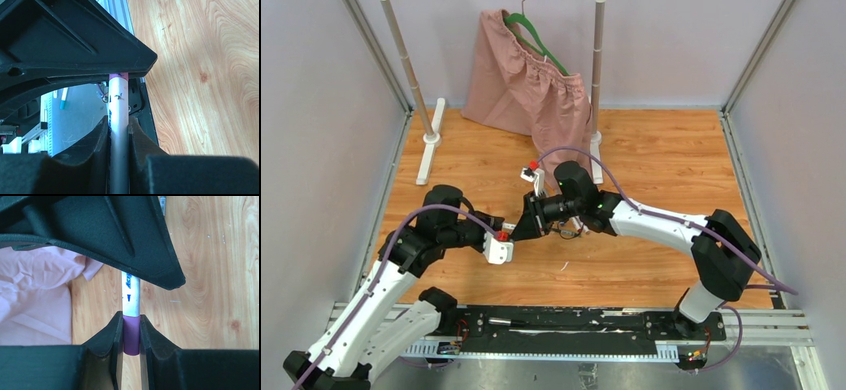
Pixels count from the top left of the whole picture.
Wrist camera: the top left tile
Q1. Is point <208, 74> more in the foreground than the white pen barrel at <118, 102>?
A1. No

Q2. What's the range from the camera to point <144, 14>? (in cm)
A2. Depth: 42 centimetres.

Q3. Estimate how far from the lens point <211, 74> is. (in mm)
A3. Approximately 291 millimetres.

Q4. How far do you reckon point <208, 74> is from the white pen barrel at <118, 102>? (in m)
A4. About 0.22 metres, straight-line.

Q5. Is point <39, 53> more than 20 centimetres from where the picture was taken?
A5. No

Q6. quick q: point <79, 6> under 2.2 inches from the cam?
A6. No

